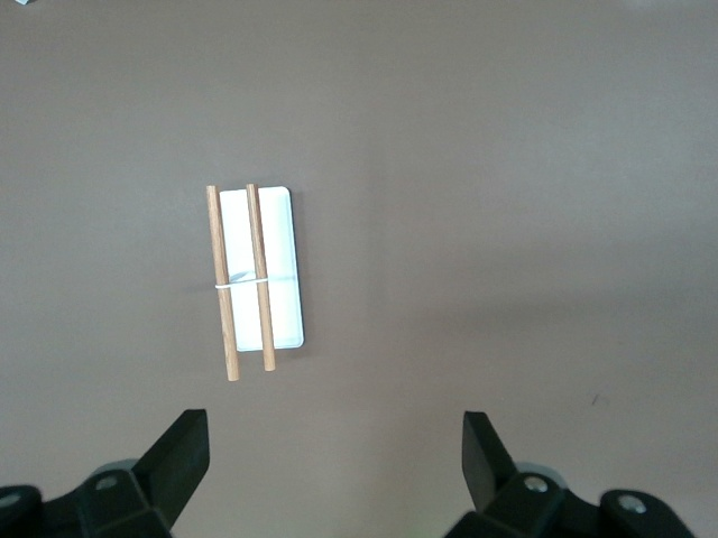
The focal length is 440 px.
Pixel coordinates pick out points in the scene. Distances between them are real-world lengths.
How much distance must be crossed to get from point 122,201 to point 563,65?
2.213 ft

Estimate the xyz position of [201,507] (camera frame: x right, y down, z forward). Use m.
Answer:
(-0.261, 0.379, 0.699)

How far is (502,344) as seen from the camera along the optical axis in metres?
0.669

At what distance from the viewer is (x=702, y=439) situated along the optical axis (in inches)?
27.02

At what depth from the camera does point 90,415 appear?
0.681 meters

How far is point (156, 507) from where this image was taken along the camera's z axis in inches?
4.57

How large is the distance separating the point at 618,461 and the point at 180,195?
800mm

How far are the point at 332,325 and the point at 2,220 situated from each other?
1.699ft

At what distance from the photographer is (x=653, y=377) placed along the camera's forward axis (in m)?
0.675

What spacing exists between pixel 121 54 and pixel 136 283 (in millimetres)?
331

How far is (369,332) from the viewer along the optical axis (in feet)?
2.184

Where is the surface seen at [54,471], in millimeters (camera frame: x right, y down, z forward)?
(-494, 317, 691)

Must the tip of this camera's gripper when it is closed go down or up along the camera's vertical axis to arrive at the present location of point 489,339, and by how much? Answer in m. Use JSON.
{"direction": "down", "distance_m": 0.038}

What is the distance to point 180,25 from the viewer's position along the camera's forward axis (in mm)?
614

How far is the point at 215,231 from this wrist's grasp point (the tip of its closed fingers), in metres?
0.417

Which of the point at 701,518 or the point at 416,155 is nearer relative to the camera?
the point at 416,155

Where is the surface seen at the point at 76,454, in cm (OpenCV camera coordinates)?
(-45.7, 28.9, 68.9)

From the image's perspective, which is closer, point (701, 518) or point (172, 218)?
point (172, 218)

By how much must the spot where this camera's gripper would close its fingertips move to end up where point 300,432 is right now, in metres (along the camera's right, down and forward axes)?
(-0.088, 0.188, 0.520)

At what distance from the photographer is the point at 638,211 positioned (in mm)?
645

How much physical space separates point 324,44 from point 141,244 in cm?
39.9

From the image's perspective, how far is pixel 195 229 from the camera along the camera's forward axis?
64.7cm

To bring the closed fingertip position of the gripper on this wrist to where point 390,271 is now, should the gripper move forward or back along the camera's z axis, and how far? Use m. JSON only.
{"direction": "forward", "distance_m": 0.491}

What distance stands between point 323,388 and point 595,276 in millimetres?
449

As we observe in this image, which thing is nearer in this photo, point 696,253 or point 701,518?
point 696,253
